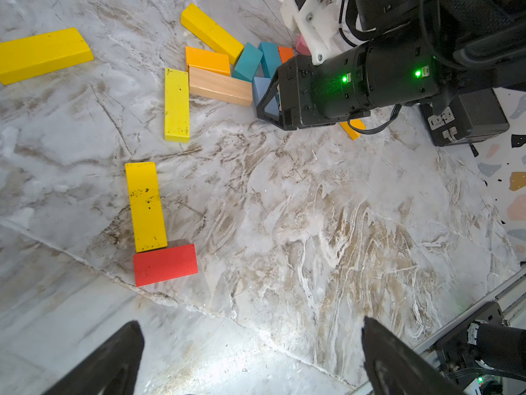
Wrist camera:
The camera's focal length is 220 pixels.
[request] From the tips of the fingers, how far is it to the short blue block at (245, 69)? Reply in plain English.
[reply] From the end effector fingertips to the short blue block at (245, 69) it is 33.4 cm.
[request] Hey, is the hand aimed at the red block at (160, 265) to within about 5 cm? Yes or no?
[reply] No.
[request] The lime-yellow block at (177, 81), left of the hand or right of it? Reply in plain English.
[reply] To reach the lime-yellow block at (177, 81), the hand has to go left.
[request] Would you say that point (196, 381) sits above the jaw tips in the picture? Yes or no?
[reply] No.
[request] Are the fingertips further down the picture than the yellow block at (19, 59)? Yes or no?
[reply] Yes.
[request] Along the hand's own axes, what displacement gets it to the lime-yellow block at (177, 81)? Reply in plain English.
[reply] Using the gripper's own axes, the move from the fingertips to the lime-yellow block at (177, 81) is 9.4 cm left, 9.3 cm up and 25.7 cm forward.
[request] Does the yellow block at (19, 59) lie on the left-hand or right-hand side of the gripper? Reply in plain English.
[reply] Relative to my fingers, the yellow block at (19, 59) is on my left.
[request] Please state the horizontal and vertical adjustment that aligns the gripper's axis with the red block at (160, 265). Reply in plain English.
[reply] To center the red block at (160, 265) on the tool axis, the gripper moves 9.2 cm left and 6.3 cm down.
